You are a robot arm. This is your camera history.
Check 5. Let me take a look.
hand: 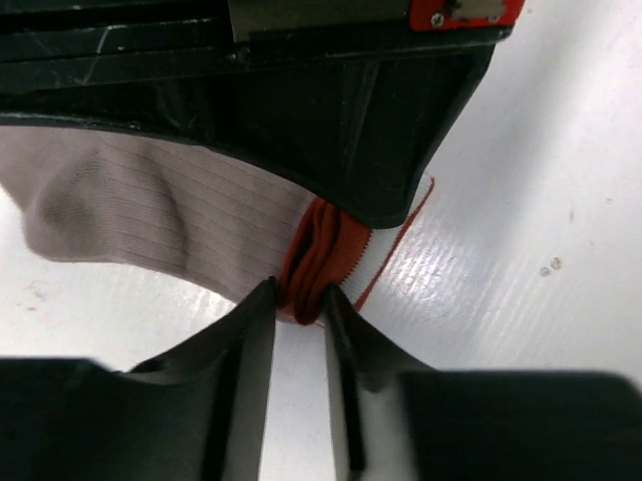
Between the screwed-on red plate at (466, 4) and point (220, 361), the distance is 2.9 inches.
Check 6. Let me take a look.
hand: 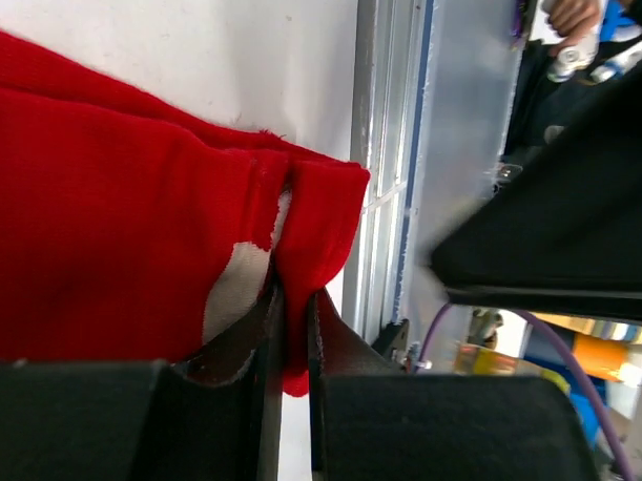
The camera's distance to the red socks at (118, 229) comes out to 3.2 inches.
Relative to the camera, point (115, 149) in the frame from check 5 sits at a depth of 6.1 inches.
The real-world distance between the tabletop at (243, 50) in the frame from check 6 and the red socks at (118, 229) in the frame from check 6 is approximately 2.6 inches.
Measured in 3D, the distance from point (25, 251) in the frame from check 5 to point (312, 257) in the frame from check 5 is 4.8 inches.
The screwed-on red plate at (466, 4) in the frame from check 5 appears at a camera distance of 2.6 inches.
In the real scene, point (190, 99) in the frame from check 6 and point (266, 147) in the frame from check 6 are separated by 1.0 inches, point to point.
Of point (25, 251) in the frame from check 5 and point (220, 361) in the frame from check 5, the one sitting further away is point (25, 251) in the frame from check 5.
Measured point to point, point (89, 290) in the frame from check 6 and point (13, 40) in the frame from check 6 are 1.8 inches apart.
